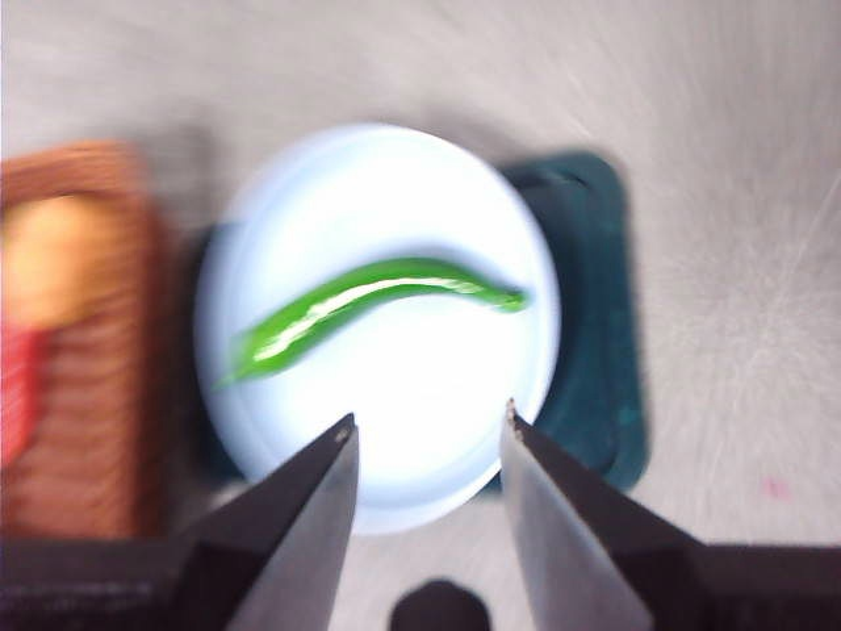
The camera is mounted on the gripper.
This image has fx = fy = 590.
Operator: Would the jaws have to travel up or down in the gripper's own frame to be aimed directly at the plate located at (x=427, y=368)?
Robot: Move down.
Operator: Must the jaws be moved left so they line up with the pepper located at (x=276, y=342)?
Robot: yes
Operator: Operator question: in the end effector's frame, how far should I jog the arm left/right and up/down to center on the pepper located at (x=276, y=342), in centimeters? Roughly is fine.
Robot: Go 8 centimeters left and 5 centimeters down.
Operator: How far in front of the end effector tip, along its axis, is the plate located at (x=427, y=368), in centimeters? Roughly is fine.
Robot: 16 centimeters along the approach axis.
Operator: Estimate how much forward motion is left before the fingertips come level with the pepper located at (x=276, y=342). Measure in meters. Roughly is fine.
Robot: Something like 0.17 meters.
